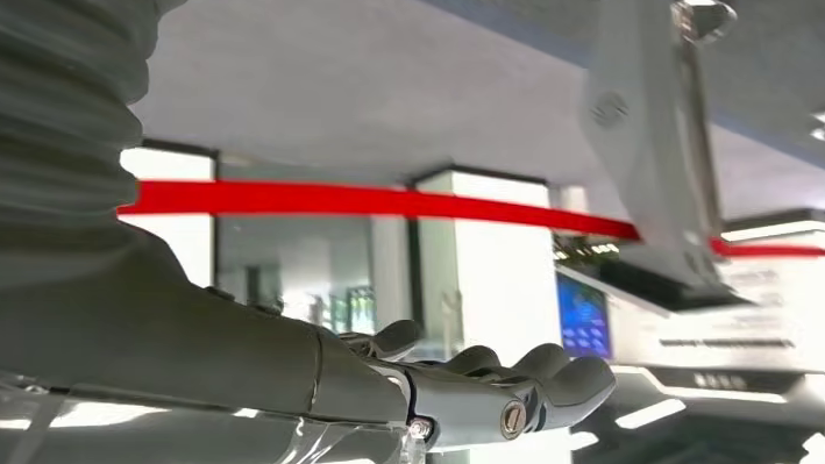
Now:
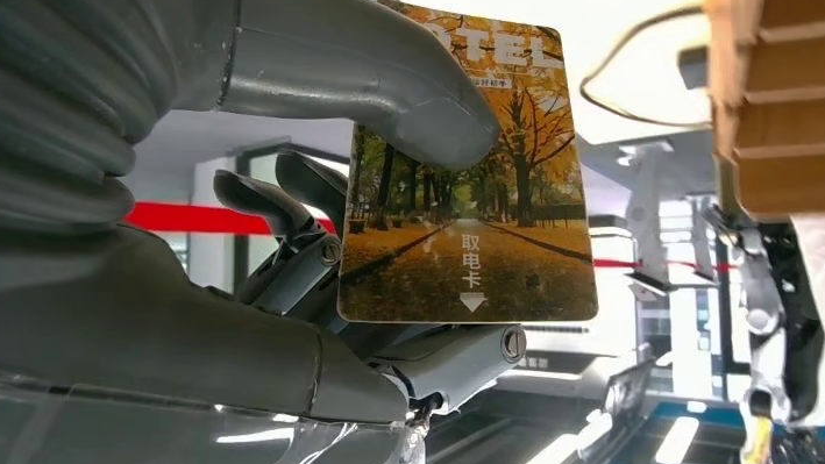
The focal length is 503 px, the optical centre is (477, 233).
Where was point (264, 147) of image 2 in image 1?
[430, 171]
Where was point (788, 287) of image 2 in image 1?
out of view
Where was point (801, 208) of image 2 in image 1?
out of view
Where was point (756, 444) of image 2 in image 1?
out of view
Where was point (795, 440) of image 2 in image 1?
out of view
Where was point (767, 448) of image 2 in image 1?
out of view
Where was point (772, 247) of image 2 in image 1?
out of view
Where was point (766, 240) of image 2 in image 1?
out of view
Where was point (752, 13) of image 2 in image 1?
out of view
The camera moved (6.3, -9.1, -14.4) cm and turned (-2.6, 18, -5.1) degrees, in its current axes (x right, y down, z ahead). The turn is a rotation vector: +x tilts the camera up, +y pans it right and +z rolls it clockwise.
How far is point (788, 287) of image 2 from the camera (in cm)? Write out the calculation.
Match in image 1: out of view, so can't triangulate
Depth by eye: about 176.7 cm
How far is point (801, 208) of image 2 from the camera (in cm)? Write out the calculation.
Match in image 1: out of view, so can't triangulate
Depth by eye: about 19.7 cm
